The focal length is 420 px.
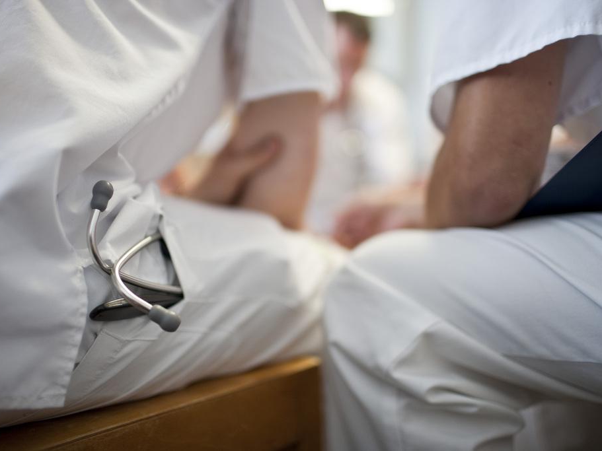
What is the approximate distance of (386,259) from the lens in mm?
470

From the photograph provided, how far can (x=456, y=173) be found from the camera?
45 cm

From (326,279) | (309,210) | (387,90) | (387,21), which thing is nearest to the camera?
(326,279)

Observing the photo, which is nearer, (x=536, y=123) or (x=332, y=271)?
(x=536, y=123)

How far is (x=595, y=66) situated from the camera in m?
0.45

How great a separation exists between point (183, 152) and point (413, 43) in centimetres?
251

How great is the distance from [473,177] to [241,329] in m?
0.29

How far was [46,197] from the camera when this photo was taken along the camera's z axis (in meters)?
0.28

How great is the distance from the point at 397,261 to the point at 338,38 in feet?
5.12

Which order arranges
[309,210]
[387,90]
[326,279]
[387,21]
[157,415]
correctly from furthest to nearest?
[387,21]
[387,90]
[309,210]
[326,279]
[157,415]

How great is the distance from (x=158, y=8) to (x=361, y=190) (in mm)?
1349

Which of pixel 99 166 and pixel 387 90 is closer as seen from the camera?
pixel 99 166

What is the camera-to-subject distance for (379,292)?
448 millimetres

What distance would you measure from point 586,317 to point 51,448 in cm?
43

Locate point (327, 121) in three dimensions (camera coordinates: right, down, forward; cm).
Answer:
(12, -46, 185)

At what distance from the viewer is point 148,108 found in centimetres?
38

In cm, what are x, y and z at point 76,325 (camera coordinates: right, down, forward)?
(-16, 7, 30)

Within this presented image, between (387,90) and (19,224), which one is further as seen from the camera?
(387,90)

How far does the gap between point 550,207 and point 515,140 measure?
0.10 metres

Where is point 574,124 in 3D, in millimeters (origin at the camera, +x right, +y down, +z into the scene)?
(325, -120, 508)

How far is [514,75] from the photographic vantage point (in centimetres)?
41

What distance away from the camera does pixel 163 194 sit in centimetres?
55

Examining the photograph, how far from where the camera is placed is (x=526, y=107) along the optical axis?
412mm
